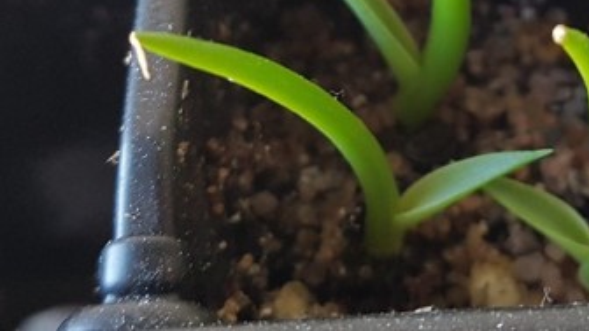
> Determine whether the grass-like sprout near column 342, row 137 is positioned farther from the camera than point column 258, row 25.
No.
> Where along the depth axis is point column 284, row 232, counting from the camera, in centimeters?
14 cm.
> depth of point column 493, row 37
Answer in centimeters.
15 cm.
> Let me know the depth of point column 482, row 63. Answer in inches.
6 in.
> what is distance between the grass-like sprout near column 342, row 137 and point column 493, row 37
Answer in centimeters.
3 cm.
